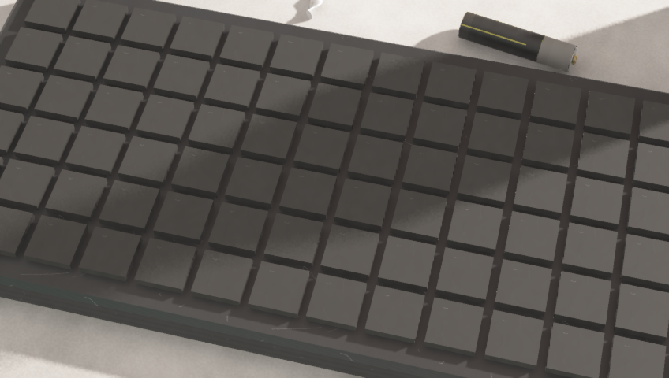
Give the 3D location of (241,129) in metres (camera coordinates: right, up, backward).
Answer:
(-0.033, 0.021, -0.417)

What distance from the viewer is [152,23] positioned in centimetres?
44.1

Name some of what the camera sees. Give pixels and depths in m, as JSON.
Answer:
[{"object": "battery", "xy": [517, 42], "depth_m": 0.445}]

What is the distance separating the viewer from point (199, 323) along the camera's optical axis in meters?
0.38

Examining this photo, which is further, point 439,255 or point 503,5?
point 503,5

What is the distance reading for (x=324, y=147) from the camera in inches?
16.10

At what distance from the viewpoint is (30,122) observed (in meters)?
0.42

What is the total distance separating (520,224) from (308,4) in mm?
135

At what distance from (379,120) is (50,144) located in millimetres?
114

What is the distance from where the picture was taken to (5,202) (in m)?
0.40

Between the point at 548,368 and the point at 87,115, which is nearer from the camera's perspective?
the point at 548,368

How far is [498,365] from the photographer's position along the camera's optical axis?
36.7cm

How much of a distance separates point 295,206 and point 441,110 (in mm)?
65

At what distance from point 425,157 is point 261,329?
0.275 ft

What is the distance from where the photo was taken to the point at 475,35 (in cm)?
45.0

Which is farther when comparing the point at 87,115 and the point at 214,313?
the point at 87,115

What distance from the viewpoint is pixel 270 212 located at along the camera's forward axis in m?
0.40

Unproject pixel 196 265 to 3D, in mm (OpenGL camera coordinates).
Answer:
(-45, -25, -387)
